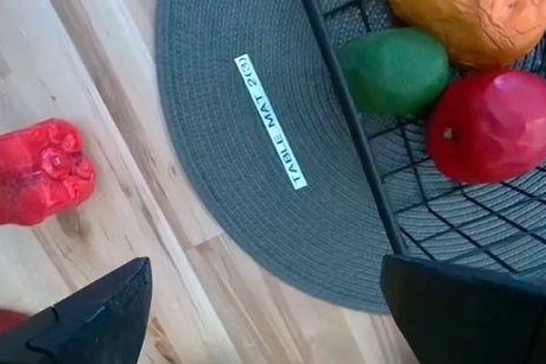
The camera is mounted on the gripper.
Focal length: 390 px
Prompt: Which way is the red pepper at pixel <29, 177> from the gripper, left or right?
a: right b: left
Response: b: left

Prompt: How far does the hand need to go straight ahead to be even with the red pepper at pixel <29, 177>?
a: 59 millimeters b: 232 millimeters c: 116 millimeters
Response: c: 116 millimeters

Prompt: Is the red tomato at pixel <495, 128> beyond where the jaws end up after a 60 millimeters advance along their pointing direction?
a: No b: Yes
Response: b: Yes

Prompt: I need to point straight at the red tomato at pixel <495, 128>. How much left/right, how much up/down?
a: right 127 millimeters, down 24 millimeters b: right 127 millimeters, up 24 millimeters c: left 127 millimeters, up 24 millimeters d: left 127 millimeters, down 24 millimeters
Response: b: right 127 millimeters, up 24 millimeters

